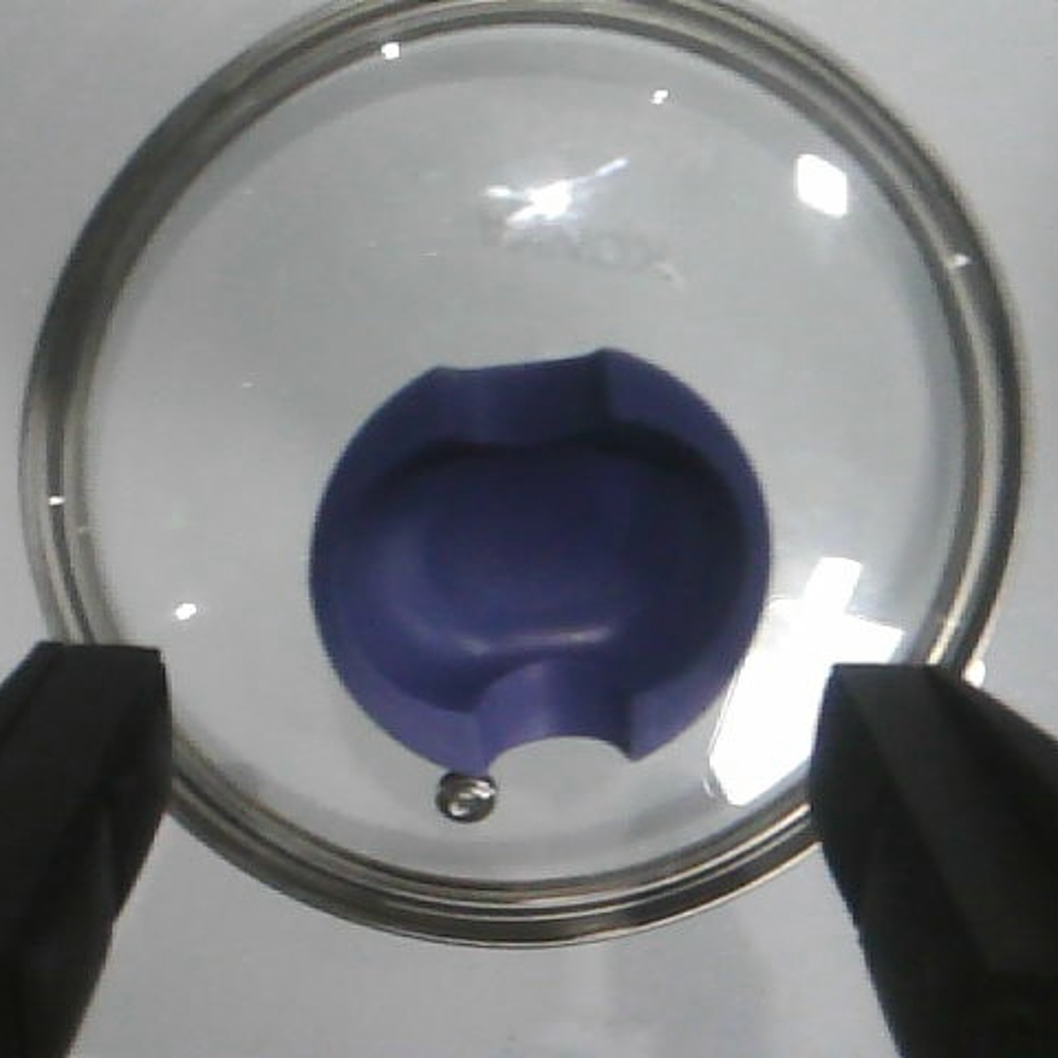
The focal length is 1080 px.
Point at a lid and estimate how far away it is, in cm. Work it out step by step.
Pixel: (413, 197)
Edges: (25, 471), (1015, 471)
Size in pixels = 1015 - 25 = 990 px
True size ≈ 17.3 cm
Depth = focal length * true size / size in pixels = 1080 * 17.3 / 990 = 18.9 cm
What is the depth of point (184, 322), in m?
0.191
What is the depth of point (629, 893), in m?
0.207
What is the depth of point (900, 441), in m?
0.196
